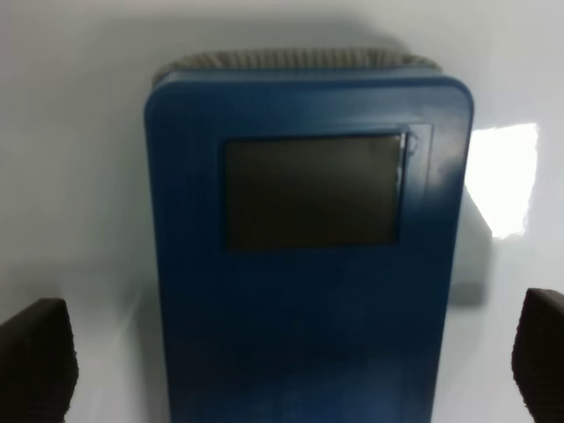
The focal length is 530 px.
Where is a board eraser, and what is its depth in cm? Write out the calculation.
Position in the image: (308, 256)
Endpoints: (155, 235), (456, 235)
Size in the image = 456 - 155 = 301 px
True size: about 5.4 cm
Depth = focal length * true size / size in the image = 530 * 5.4 / 301 = 9.5 cm
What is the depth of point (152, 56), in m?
0.101
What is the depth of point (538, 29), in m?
0.101
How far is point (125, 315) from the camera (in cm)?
11.8
